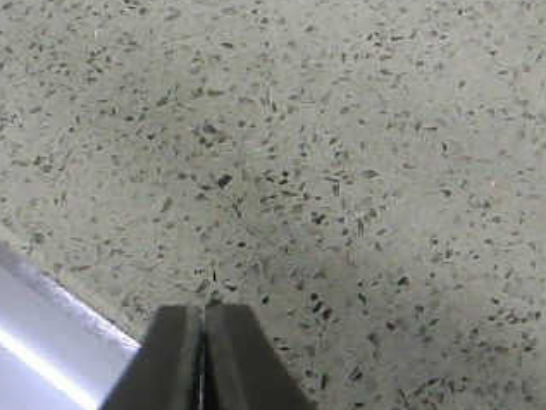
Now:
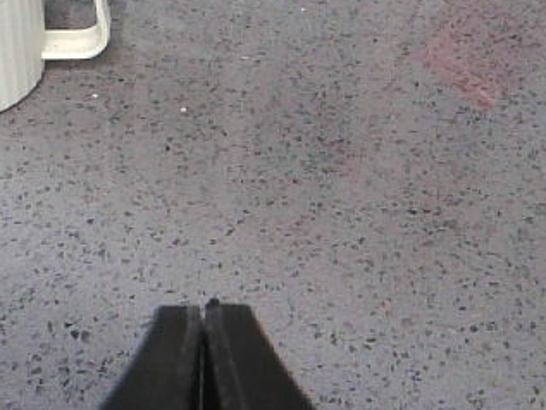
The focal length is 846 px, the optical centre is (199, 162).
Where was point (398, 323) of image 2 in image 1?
out of view
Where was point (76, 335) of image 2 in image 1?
out of view
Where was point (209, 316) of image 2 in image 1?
on the gripper
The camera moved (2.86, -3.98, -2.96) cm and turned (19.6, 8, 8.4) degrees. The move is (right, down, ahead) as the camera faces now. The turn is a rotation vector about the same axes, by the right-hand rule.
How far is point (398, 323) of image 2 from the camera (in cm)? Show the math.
Match in image 1: out of view, so can't triangulate
Depth by eye: about 28.9 cm
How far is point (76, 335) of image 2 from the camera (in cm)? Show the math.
Match in image 1: out of view, so can't triangulate
Depth by eye: about 28.0 cm
